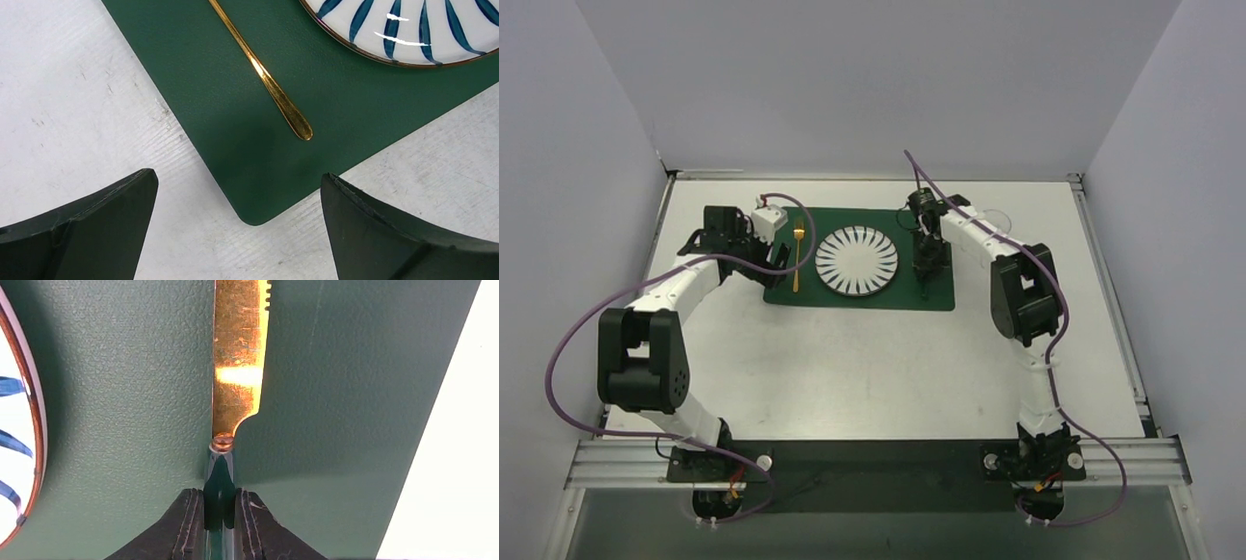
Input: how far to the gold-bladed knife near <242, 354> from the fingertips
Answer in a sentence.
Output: From the fingertips, the distance to the gold-bladed knife near <242, 354> comes to 5.5cm.
